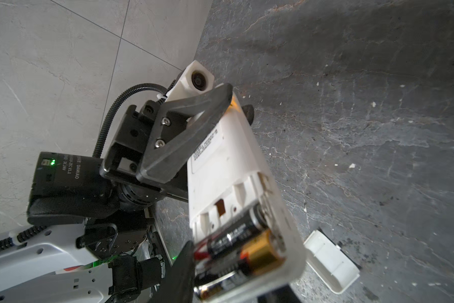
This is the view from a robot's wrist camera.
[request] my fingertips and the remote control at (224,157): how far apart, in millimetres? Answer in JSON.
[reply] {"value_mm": 48}
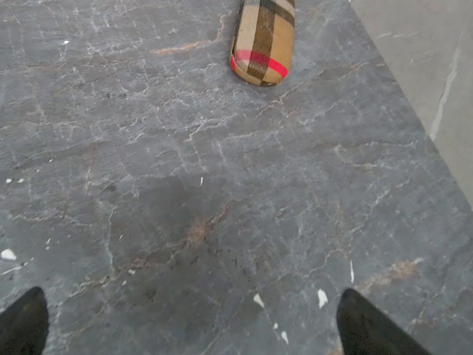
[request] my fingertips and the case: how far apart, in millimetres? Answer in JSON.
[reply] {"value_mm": 257}
